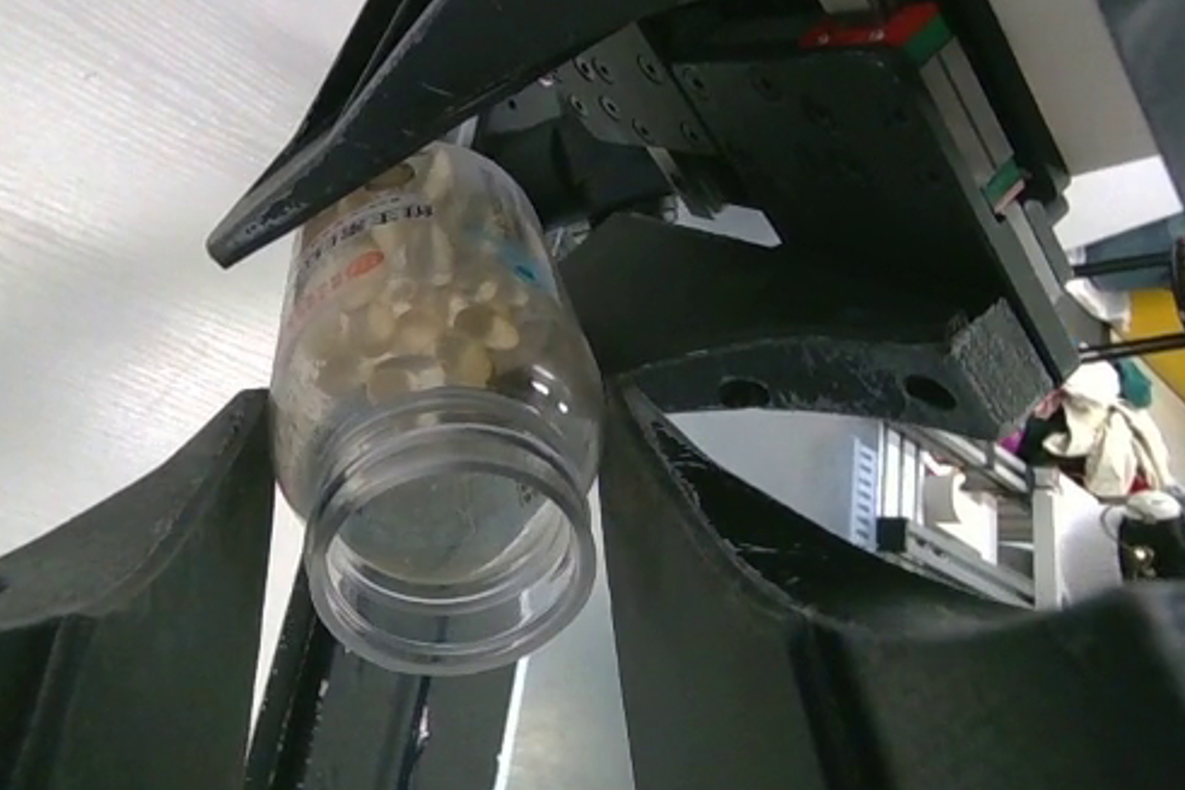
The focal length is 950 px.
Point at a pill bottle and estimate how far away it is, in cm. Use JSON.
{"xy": [438, 385], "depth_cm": 12.2}
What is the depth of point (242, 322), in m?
0.462
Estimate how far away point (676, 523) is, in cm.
8.9
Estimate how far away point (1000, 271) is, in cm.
13.2
